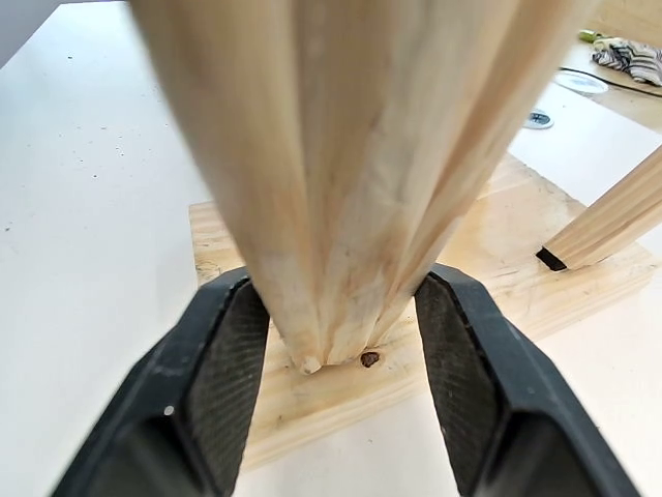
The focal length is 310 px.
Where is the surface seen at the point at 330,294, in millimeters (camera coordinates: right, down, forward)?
(-2, 9, 74)

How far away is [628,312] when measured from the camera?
0.15 metres

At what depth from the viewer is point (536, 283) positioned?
6.20 inches

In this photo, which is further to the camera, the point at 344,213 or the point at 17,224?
the point at 17,224

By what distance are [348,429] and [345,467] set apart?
0.45 inches

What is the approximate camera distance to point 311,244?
0.207ft

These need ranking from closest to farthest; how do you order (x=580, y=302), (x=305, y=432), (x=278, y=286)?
(x=278, y=286) < (x=305, y=432) < (x=580, y=302)

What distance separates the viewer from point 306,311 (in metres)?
0.08

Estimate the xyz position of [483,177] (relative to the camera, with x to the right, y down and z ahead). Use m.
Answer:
(0.026, -0.014, 0.057)

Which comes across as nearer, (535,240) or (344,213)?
(344,213)

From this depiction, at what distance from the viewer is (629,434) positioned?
4.83 inches

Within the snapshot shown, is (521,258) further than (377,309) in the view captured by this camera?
Yes

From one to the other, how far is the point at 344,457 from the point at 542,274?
129 millimetres

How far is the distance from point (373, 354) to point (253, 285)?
0.06 m

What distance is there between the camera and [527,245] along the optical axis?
173 mm

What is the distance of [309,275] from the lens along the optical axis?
0.07 meters

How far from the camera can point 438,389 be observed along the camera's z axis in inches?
3.00

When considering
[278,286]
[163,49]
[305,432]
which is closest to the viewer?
[163,49]

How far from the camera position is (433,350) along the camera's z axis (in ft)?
0.26

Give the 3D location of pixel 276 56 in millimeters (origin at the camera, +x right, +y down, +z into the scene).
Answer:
(-9, -28, 45)

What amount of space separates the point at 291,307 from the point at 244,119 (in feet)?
0.14

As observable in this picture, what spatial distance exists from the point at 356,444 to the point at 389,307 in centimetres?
5.7
